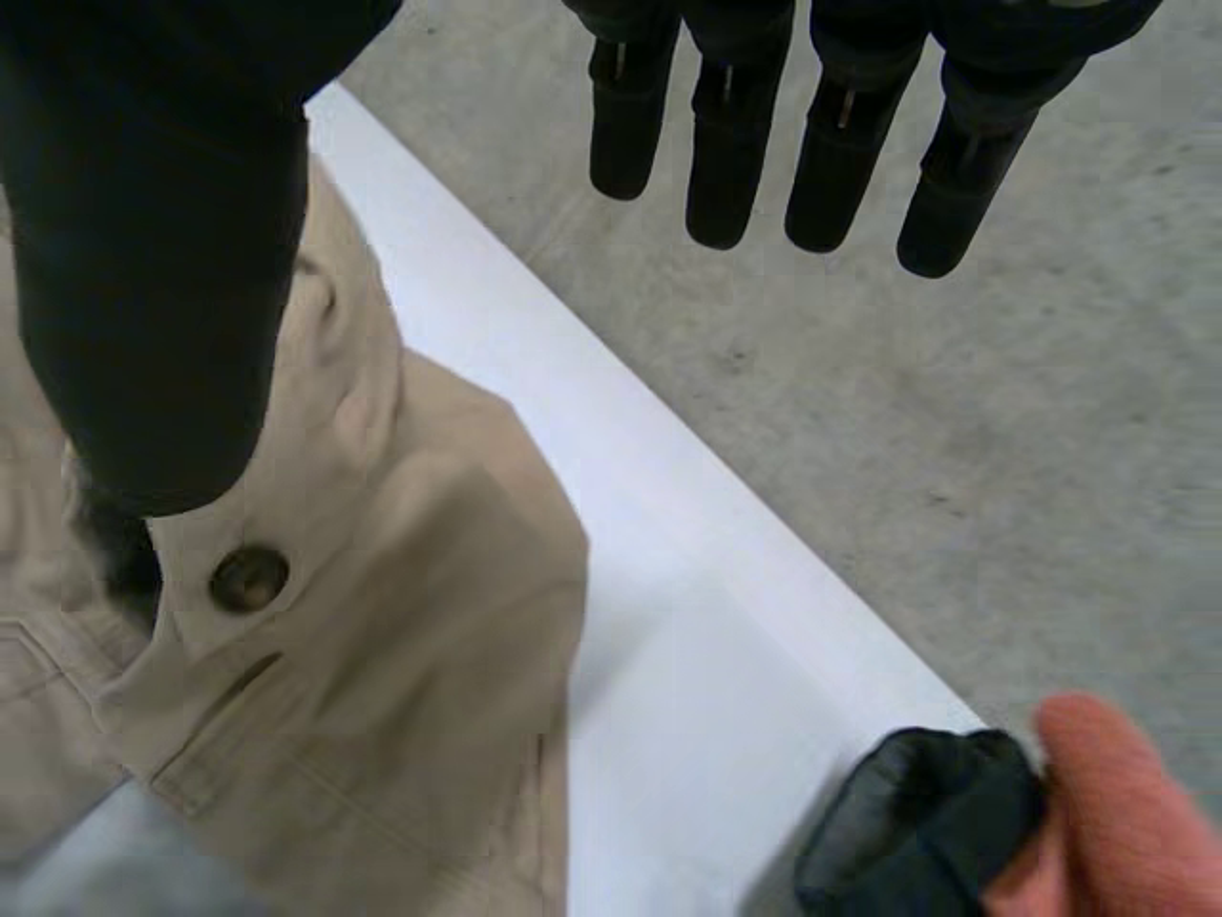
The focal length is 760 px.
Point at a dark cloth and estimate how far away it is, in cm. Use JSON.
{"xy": [917, 849], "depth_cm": 25.4}
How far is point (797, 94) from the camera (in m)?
0.584
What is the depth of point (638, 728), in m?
0.358
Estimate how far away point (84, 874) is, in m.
0.194
